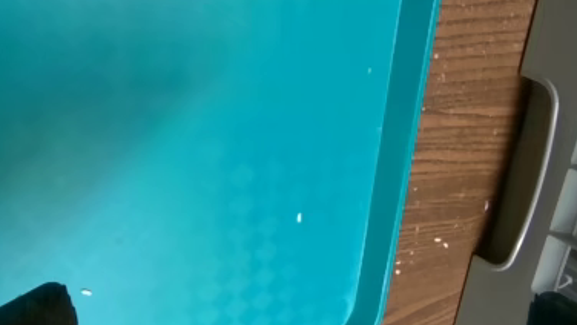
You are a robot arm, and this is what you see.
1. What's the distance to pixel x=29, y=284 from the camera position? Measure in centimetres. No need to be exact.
24 centimetres.
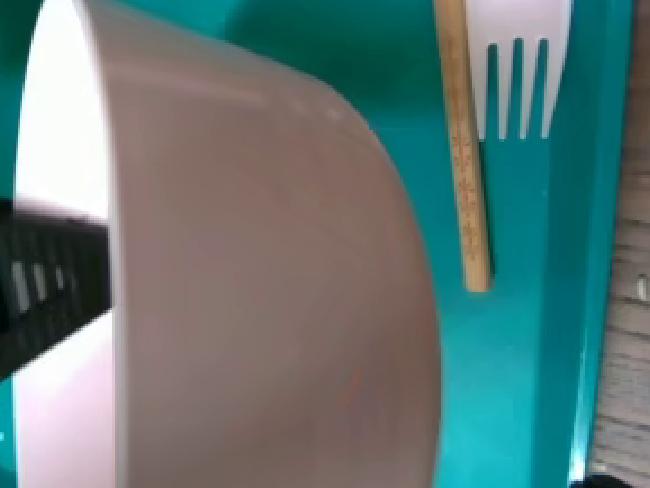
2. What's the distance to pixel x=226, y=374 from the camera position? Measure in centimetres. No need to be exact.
10 centimetres.
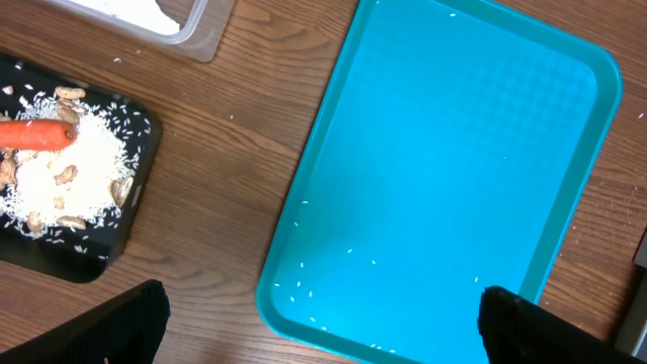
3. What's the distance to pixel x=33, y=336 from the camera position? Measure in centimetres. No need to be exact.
35 centimetres.
